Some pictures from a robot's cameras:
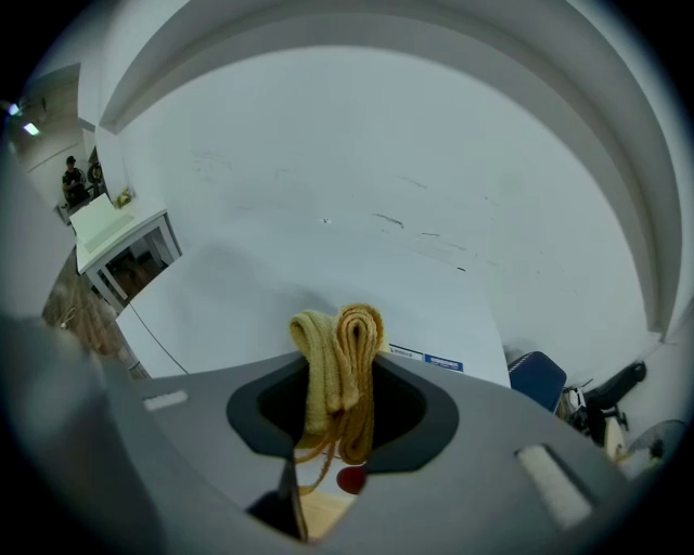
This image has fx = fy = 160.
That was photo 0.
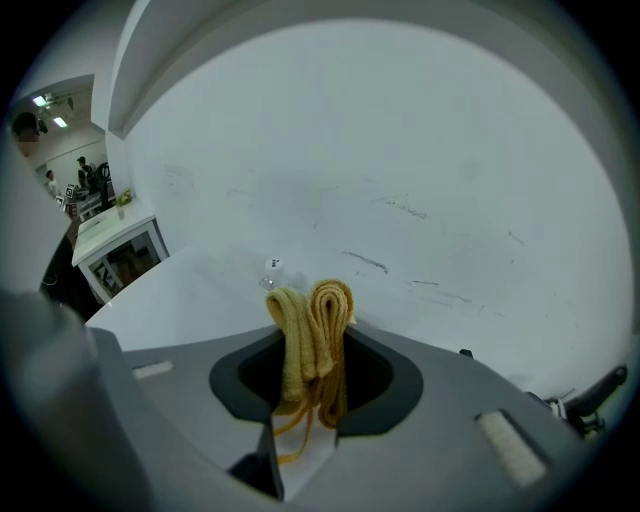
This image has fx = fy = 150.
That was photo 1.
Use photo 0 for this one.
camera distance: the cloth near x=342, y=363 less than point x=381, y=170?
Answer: Yes.
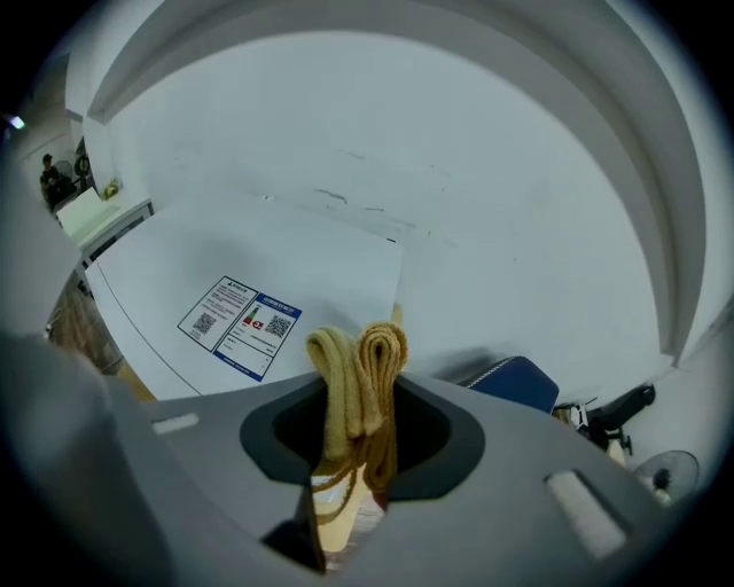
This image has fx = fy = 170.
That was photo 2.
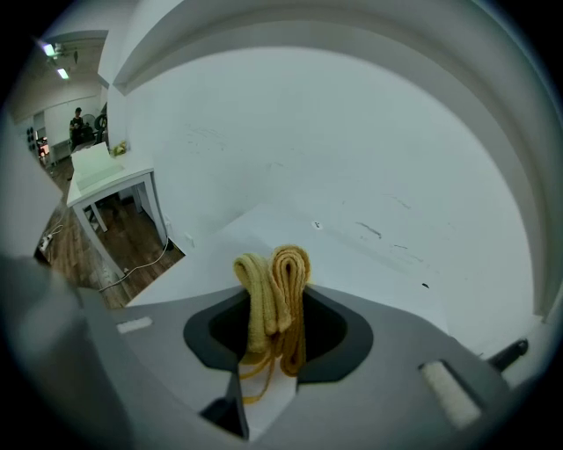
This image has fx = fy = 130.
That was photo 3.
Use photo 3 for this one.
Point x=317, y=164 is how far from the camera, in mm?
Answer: Approximately 292 millimeters.
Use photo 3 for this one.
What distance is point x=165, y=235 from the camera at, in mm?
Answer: Approximately 1004 millimeters.
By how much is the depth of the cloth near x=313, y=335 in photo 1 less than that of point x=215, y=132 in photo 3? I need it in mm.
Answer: 278 millimeters.
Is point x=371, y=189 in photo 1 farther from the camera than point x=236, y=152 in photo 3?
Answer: No.
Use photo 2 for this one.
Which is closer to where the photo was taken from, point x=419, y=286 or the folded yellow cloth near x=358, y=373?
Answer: The folded yellow cloth near x=358, y=373.
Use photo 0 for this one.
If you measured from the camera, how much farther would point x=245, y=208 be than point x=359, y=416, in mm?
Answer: Approximately 391 millimeters.
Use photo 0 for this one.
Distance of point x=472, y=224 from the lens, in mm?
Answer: Approximately 308 millimeters.
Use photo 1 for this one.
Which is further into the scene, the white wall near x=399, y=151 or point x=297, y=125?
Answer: Point x=297, y=125.
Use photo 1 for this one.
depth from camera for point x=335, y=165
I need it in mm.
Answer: Approximately 185 millimeters.
